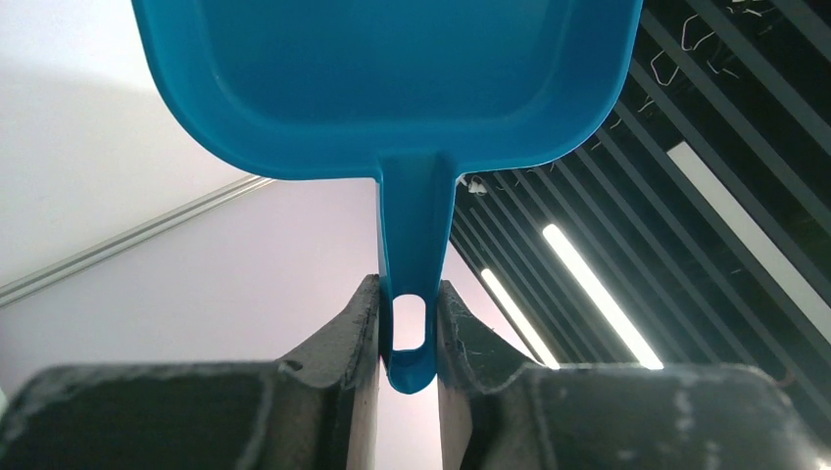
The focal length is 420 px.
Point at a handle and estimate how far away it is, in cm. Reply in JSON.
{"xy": [416, 186], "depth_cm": 11.4}
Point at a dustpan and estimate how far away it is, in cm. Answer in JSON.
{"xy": [411, 93], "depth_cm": 12.2}
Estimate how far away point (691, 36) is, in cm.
155.4
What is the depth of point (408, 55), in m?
0.118
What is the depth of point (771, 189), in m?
1.541
